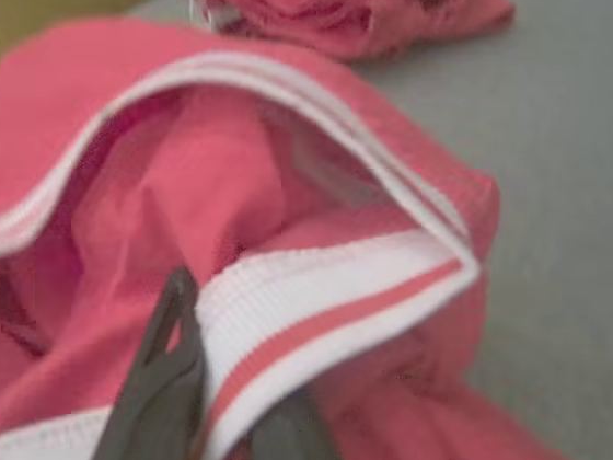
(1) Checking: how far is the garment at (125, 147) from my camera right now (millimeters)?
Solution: ~109 mm
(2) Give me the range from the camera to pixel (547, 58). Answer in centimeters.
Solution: ~37.1 cm
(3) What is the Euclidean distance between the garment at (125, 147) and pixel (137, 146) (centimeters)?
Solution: ~0.3 cm
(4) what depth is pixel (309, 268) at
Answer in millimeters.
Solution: ~90 mm
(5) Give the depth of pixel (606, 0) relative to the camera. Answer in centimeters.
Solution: ~44.7 cm
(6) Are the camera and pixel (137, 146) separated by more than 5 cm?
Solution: yes
